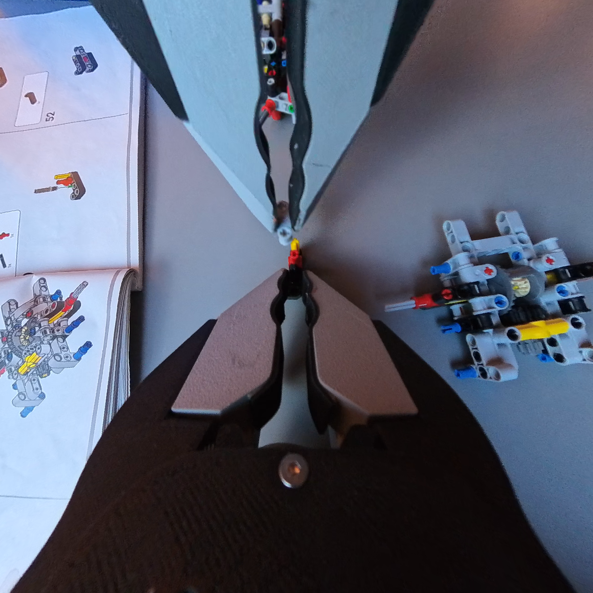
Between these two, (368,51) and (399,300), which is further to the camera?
(399,300)

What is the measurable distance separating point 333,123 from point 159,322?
0.458 feet

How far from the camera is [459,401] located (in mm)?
67

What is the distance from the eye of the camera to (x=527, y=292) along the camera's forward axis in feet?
0.429

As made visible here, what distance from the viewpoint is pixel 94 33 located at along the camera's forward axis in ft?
0.694

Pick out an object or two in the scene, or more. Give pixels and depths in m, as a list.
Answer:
- grey tabletop (199, 224): 0.168 m

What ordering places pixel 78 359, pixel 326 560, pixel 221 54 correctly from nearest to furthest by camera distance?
pixel 326 560 → pixel 221 54 → pixel 78 359

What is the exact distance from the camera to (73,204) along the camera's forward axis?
0.170 meters

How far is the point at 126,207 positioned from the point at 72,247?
43 millimetres

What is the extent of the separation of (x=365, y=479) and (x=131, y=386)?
0.145 m

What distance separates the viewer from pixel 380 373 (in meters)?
0.075

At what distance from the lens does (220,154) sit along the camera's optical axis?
3.46 inches

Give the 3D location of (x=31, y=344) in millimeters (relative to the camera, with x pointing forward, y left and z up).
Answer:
(135, 144, -26)

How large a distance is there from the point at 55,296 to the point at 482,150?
11.30 inches

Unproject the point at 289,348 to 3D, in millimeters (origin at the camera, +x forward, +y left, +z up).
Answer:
(146, 4, -30)

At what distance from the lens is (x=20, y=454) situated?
0.127m

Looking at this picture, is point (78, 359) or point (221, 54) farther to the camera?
point (78, 359)

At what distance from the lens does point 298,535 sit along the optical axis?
0.042m
